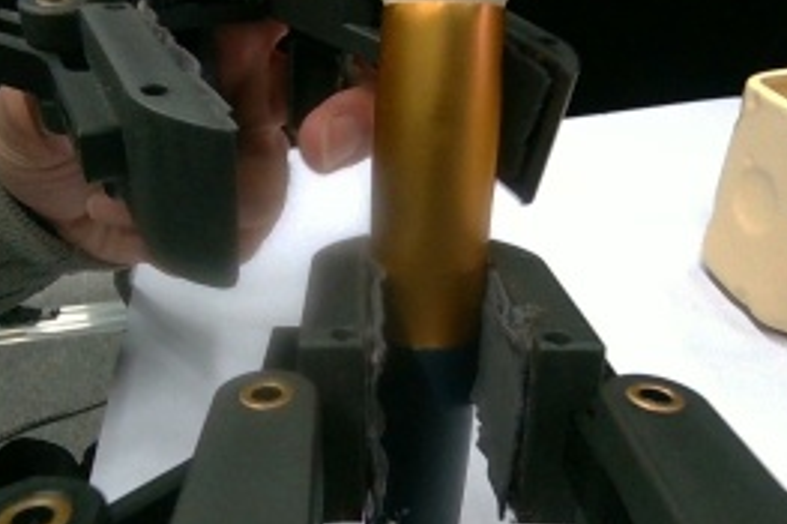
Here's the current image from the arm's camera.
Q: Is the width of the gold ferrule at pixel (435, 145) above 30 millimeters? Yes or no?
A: No
